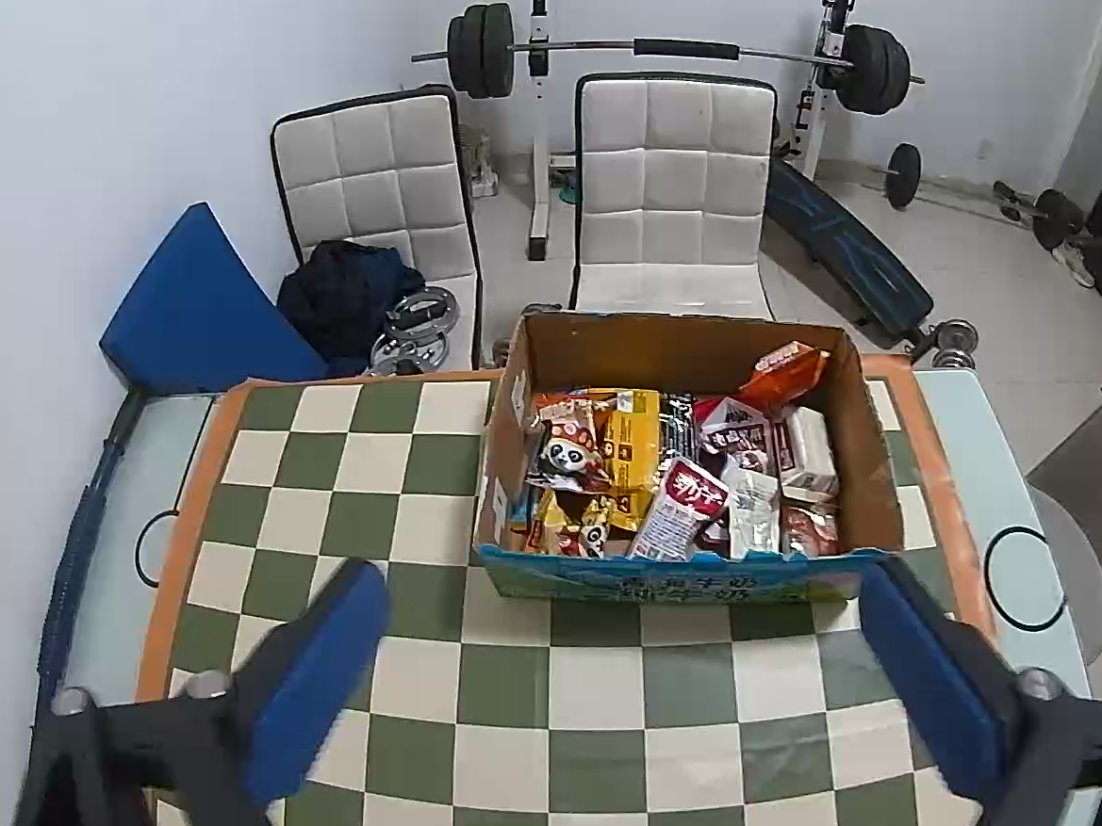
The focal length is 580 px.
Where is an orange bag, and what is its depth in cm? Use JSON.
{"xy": [791, 364], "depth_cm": 54.4}
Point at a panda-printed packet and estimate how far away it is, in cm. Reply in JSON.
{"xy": [565, 455], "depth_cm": 52.6}
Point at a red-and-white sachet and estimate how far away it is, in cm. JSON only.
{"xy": [687, 502], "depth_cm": 52.1}
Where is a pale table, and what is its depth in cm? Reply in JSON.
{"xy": [1022, 507], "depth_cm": 56.4}
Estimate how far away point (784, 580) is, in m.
0.45
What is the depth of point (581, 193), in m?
1.15
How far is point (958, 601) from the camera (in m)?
0.49
